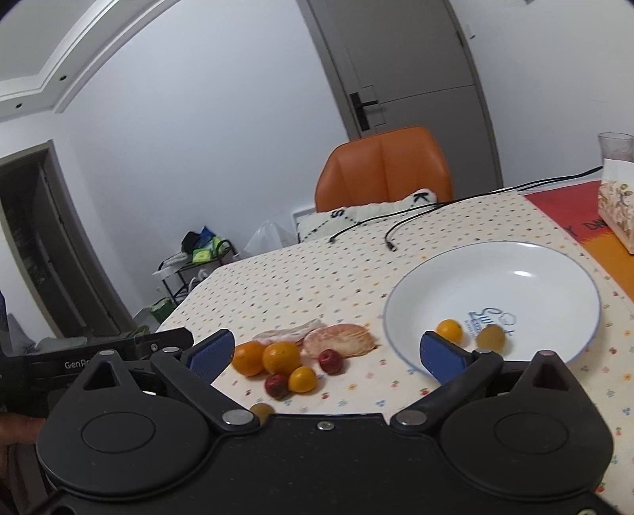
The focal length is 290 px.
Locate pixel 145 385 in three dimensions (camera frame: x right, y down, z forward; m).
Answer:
(-0.056, 0.039, 0.074)

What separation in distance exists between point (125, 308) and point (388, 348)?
291.8 cm

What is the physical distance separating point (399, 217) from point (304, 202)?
1.334 meters

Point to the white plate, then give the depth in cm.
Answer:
(555,253), 24.1 cm

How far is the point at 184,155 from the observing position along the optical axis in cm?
180.2

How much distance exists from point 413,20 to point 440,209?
1488mm

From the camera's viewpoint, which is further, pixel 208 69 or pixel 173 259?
pixel 173 259

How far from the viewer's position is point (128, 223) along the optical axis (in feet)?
6.915

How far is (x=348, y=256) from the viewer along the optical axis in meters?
0.507

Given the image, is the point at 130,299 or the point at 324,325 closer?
the point at 324,325

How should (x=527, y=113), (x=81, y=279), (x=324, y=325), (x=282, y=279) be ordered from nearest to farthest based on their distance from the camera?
(x=324, y=325) → (x=282, y=279) → (x=527, y=113) → (x=81, y=279)

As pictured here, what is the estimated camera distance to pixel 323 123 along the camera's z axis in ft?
5.328

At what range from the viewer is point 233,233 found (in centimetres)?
202.0

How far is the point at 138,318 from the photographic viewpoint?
2.451 m

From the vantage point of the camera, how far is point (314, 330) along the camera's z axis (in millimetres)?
313

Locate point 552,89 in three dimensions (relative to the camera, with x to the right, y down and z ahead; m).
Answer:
(0.842, -0.639, 0.707)

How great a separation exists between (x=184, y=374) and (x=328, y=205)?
37.23 inches

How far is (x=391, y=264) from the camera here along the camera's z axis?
0.430 metres
